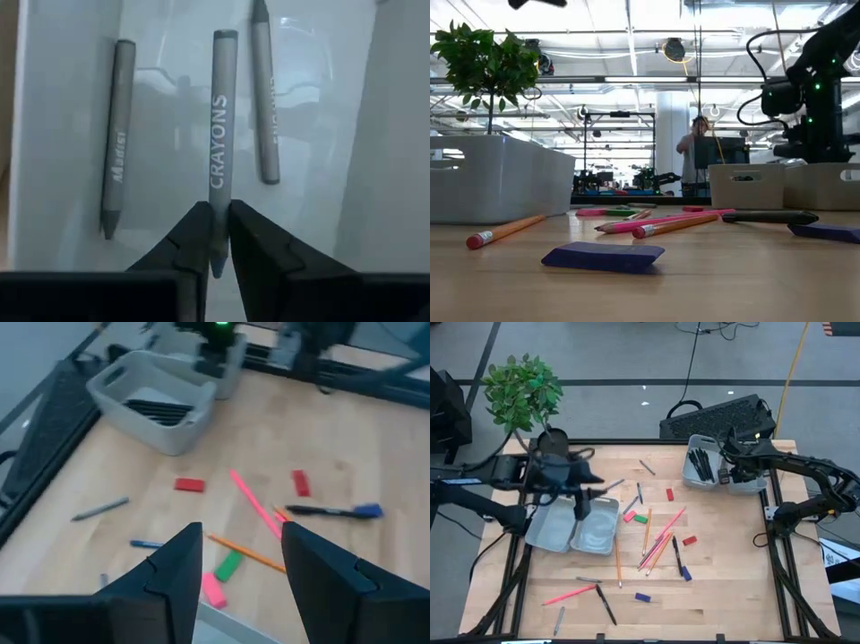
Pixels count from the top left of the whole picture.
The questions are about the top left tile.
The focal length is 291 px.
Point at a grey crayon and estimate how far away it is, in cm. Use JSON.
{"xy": [217, 142], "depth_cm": 9.3}
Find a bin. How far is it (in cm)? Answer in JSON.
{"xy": [323, 107], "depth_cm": 14.9}
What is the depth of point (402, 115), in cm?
13.0
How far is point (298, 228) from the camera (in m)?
0.15
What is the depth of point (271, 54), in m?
0.14
